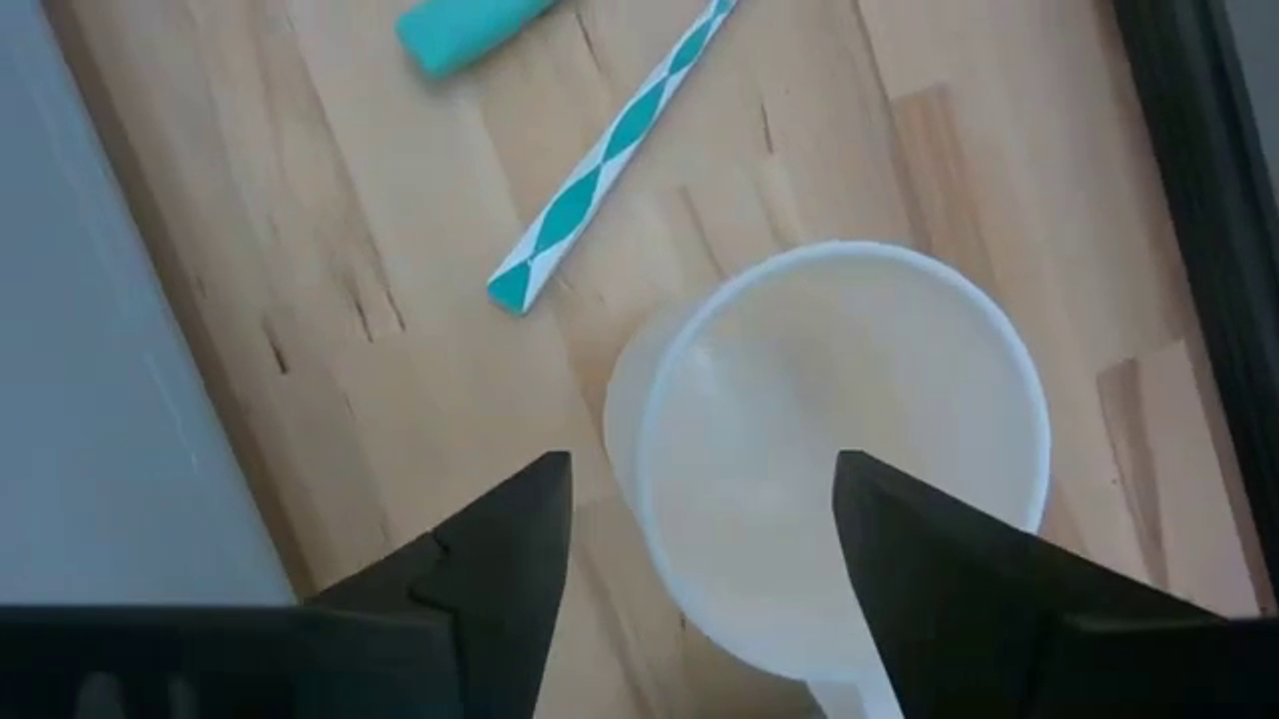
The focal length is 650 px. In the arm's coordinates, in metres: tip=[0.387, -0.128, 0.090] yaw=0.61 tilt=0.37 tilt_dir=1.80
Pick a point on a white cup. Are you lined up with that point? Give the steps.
White cup: at (768, 464)
Going straight down, the gripper lands at: (630, 415)
Gap right in the picture ≈ 0.050 m
Gap up in the picture ≈ -0.019 m
Picture right, in the arm's axes = (cos(yaw), sin(yaw)) = (cos(0.61), sin(0.61)) = (0.820, 0.573)
Picture up, in the arm's axes = (-sin(yaw), cos(yaw)) = (-0.573, 0.820)
Move = gap right × picture right + gap up × picture up = 0.050 × (0.820, 0.573) + (-0.019) × (-0.573, 0.820) = (0.052, 0.013) m
New position = tip + move = (0.387, -0.128) + (0.052, 0.013) = (0.439, -0.115) m
Distance to move = √(0.052² + 0.013²) = 0.054 m
Lined up (within 0.02 m)? 0.054 ≥ 0.02, so no
